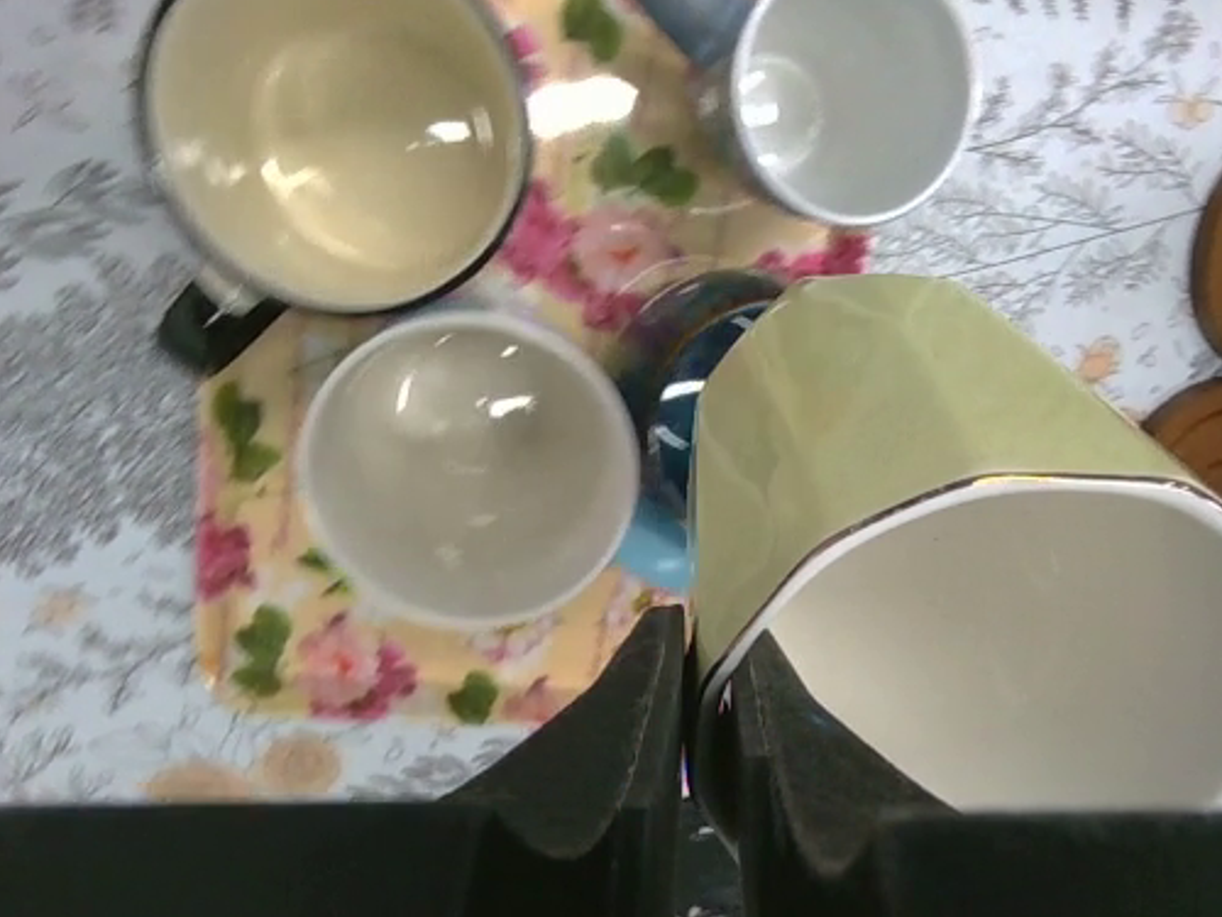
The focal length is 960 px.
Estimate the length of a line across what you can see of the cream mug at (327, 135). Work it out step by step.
Actual span ~ 8.7 cm
Opposite edges: (143, 155), (524, 115)
Span in the image = sqrt((524 - 143)**2 + (155 - 115)**2) = 383 px
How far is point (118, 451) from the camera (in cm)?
31.8
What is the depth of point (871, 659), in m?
0.172
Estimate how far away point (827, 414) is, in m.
0.134
